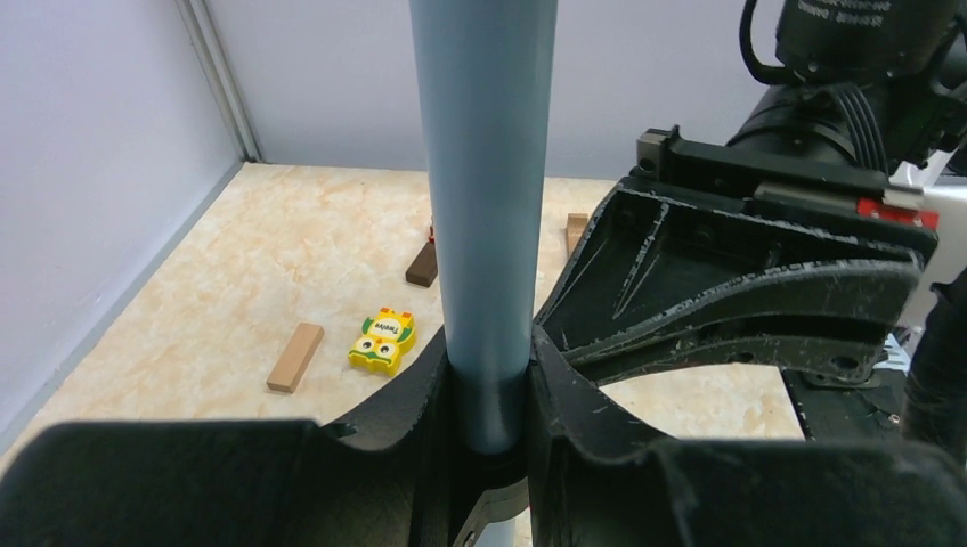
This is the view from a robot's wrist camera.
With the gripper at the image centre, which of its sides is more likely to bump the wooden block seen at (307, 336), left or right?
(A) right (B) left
(B) left
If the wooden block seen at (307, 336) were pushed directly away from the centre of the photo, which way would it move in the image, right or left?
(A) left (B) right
(A) left
